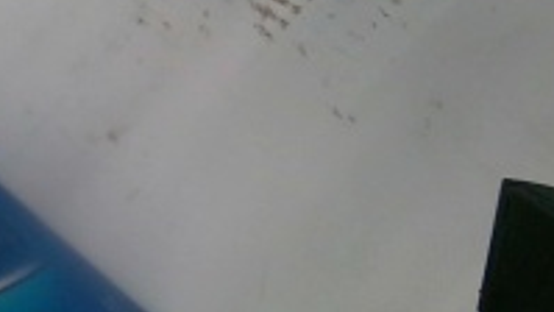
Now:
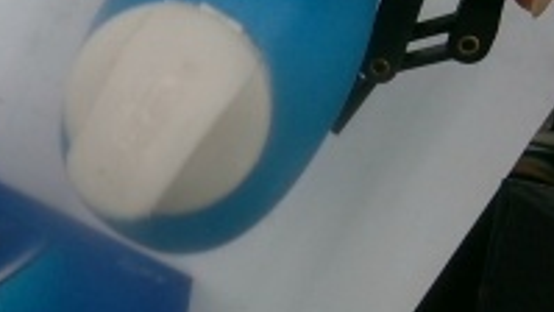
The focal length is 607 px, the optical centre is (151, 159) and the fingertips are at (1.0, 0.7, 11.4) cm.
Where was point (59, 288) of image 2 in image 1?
out of view
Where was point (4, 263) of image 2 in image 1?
out of view
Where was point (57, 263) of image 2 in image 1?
[46, 287]
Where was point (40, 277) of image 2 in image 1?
[29, 298]
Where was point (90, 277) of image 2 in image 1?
[75, 309]
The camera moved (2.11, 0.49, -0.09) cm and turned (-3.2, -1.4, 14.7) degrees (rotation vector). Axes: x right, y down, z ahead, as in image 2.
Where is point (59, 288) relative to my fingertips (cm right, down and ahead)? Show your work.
In image 1: out of view, so can't triangulate
Depth ≈ 31.6 cm
Right of the camera = (x - centre x) * depth / focal length = (59 - 151) * 31.6 / 607 = -4.8 cm
Down from the camera = (y - centre y) * depth / focal length = (288 - 159) * 31.6 / 607 = 6.7 cm
Offset = (right, down, depth) - fingertips = (-4.8, 6.7, 31.6) - (1.0, 0.7, 11.4) = (-5.8, 6.0, 20.2) cm
If I closed now, would that point be between the fingertips? no
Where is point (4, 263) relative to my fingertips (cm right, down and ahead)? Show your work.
In image 1: out of view, so can't triangulate
Depth ≈ 31.3 cm
Right of the camera = (x - centre x) * depth / focal length = (4 - 151) * 31.3 / 607 = -7.6 cm
Down from the camera = (y - centre y) * depth / focal length = (263 - 159) * 31.3 / 607 = 5.4 cm
Offset = (right, down, depth) - fingertips = (-7.6, 5.4, 31.3) - (1.0, 0.7, 11.4) = (-8.6, 4.7, 19.9) cm
If I closed now, would that point be between the fingertips? no
